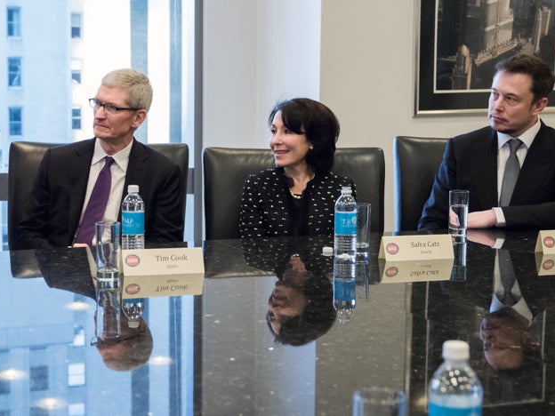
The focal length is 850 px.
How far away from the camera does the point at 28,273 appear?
219cm

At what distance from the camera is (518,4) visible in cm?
462

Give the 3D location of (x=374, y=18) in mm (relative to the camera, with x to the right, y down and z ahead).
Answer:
(503, -989, 4425)

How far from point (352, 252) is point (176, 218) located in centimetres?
91

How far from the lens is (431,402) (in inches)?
37.3

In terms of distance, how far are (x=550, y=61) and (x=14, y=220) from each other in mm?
3076

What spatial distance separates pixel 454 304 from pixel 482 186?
1551 millimetres

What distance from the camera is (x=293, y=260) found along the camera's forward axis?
2398 mm

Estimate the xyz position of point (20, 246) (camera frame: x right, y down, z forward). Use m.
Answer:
(-0.91, 0.14, 3.04)

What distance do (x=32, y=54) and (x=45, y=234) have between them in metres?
1.80

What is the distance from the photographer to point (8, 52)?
453 centimetres

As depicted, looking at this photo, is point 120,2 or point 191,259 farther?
point 120,2

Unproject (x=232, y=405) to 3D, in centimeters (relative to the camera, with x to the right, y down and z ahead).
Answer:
(-7, 29, 125)

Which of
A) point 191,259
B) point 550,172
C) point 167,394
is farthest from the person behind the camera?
point 550,172

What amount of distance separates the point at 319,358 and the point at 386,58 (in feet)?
10.5

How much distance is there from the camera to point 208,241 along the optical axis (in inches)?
108

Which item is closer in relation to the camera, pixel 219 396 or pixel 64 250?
pixel 219 396

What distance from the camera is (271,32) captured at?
4.77 m

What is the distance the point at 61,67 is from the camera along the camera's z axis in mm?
4647

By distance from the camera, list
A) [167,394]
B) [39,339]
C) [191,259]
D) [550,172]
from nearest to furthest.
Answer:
[167,394]
[39,339]
[191,259]
[550,172]

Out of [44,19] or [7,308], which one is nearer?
[7,308]

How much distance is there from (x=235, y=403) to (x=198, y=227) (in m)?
3.85

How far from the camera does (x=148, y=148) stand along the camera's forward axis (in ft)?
10.7
